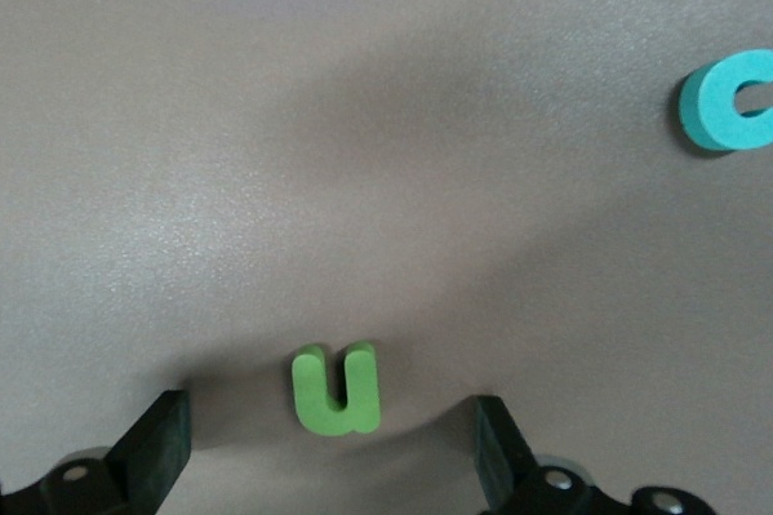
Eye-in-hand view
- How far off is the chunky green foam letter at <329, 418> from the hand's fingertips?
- About 0.027 m.
